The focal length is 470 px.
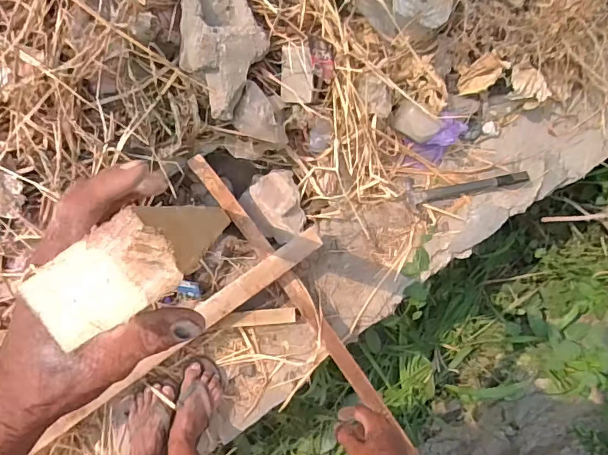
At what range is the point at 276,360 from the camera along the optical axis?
1221 mm

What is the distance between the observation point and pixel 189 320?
0.807ft

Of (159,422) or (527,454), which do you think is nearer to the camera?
(159,422)

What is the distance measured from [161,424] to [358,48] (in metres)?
1.00

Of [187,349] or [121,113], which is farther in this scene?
[187,349]

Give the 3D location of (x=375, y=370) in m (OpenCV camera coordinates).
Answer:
(0.283, 0.564, 1.850)

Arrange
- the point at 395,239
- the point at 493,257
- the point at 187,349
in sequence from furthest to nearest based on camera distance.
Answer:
1. the point at 493,257
2. the point at 395,239
3. the point at 187,349

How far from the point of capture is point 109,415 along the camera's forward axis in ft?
3.71

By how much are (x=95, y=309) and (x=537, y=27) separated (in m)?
1.31

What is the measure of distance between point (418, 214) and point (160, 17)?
2.610 feet

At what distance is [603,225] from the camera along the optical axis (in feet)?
5.57

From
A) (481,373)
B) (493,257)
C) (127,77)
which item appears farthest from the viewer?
(493,257)

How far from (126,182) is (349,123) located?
967mm

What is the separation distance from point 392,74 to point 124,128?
2.182ft

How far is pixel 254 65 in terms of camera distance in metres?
1.10

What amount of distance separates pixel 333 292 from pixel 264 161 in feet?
1.30

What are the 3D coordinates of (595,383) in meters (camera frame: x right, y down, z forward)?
(0.892, 0.478, 1.435)

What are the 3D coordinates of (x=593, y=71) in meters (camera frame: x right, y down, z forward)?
(0.767, -0.413, 1.240)

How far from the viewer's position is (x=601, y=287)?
65.78 inches

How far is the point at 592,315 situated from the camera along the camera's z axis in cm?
169.2

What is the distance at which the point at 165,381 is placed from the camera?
112.2cm

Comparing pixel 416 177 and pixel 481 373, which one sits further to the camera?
pixel 481 373

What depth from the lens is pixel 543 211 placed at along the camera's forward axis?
6.161 feet
